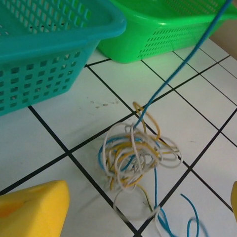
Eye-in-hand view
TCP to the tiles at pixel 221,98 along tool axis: 27.9 cm.
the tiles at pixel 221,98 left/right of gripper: Right.
